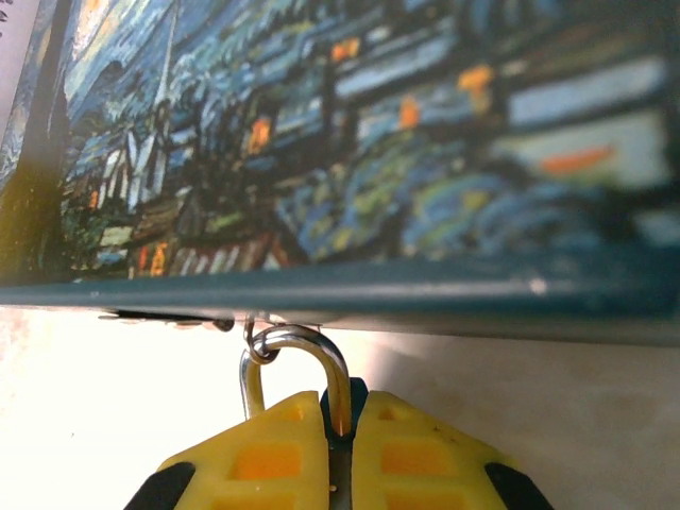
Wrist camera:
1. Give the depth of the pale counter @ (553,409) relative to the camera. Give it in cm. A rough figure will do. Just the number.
8
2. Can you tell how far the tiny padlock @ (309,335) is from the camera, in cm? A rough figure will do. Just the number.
8
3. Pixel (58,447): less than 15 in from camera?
Yes.
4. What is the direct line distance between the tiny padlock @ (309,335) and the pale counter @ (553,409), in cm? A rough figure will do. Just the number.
5
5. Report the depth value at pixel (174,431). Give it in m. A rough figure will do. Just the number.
0.16
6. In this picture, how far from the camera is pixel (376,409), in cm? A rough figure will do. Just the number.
8
